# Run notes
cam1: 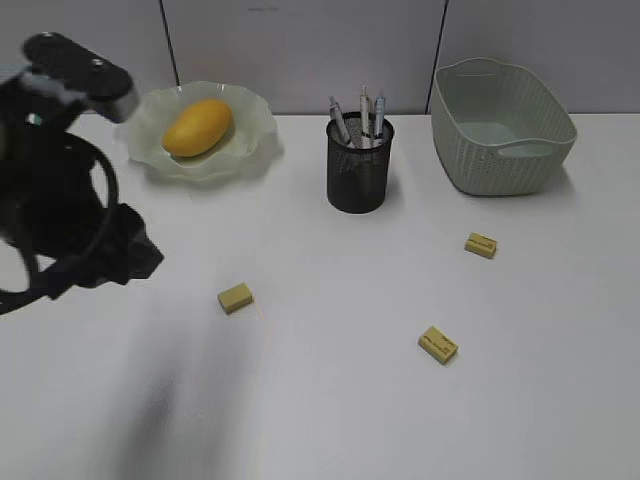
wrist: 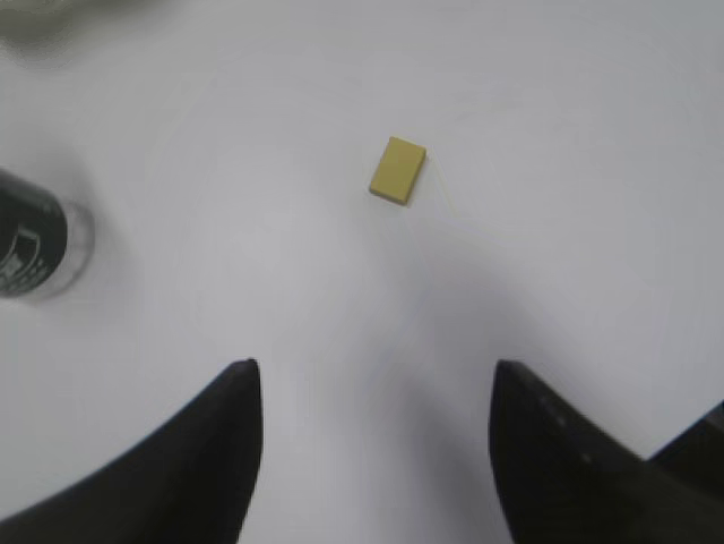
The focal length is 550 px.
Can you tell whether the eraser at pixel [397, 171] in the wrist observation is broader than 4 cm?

no

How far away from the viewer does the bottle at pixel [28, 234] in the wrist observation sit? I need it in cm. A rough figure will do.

Depth: 25 cm.

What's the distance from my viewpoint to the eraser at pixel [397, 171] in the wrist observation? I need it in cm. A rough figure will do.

Roughly 29 cm.

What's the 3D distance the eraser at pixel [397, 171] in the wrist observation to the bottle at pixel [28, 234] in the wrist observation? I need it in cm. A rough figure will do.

About 18 cm, straight-line.

